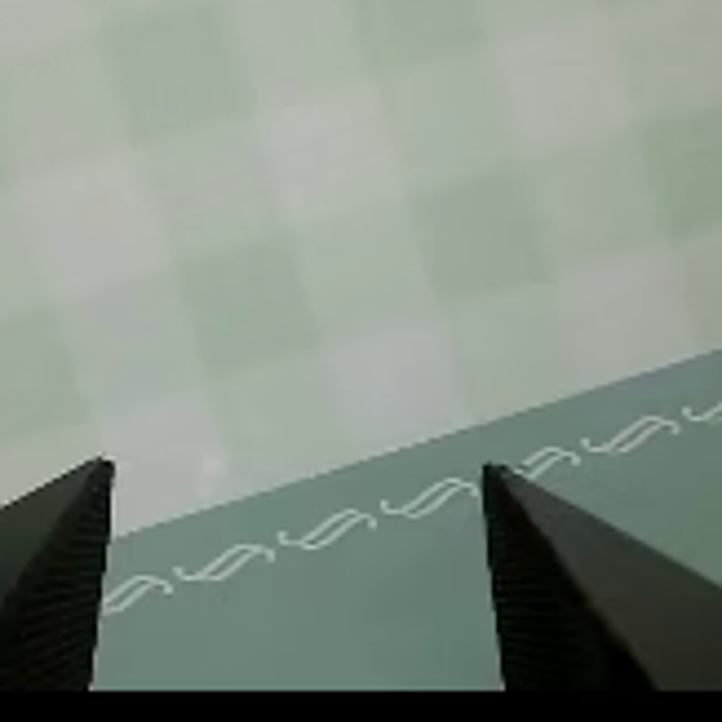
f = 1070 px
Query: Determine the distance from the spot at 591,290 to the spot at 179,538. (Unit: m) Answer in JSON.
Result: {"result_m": 0.156}
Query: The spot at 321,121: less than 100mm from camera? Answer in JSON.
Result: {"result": false}
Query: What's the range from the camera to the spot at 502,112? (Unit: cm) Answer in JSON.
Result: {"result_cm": 34.2}
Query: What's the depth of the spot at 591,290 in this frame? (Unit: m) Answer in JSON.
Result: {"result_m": 0.350}
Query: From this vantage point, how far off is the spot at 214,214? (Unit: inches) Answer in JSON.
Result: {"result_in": 13.2}
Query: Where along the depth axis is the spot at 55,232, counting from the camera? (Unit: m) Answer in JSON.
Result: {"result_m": 0.330}
